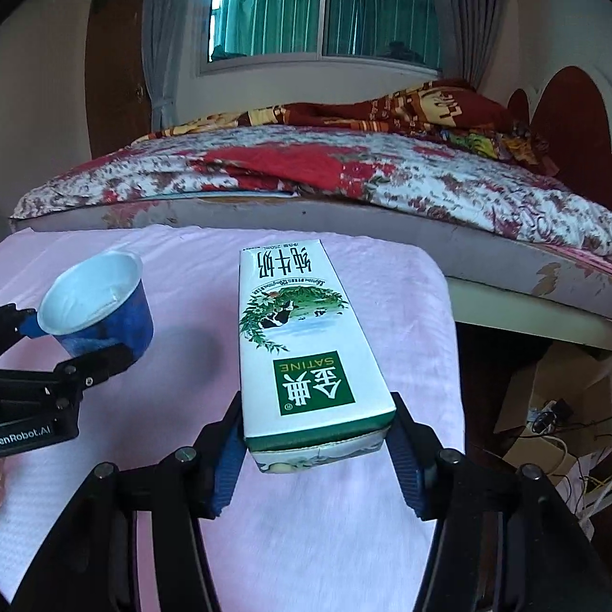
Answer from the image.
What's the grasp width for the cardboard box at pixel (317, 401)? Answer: Approximately 5.0 cm
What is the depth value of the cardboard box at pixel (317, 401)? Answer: Approximately 9.7 cm
